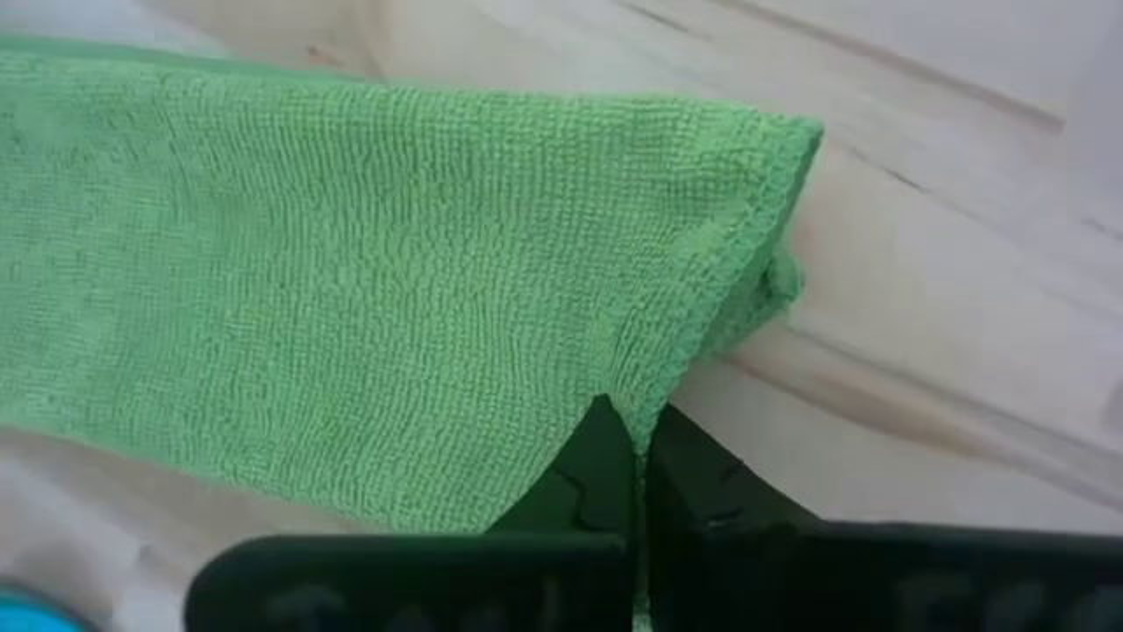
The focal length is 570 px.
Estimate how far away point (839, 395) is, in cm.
12.0
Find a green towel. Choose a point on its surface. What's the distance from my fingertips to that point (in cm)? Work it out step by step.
Where the fingertips would meet: pixel (617, 415), depth: about 10.9 cm
Green towel: pixel (344, 272), depth: about 13.2 cm
Ahead = object depth - fingertip depth = 13.2 - 10.9 = 2.3 cm
Right of the fingertips: about -6.1 cm
Down from the fingertips: about -2.9 cm
Straight-line distance = sqrt(ahead^2 + right^2 + down^2) = sqrt(2.3^2 + (-6.1)^2 + (-2.9)^2) = 7.1 cm
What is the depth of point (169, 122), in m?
0.133
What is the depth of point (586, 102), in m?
0.113
